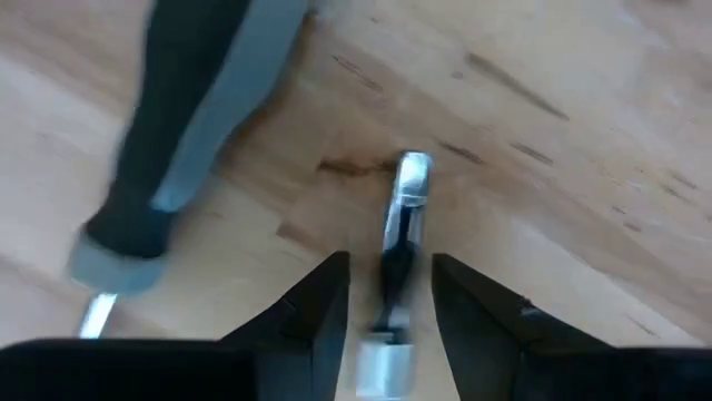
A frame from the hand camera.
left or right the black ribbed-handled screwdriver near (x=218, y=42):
left
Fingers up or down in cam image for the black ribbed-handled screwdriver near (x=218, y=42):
up
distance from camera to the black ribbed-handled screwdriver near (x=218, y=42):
2.5 in
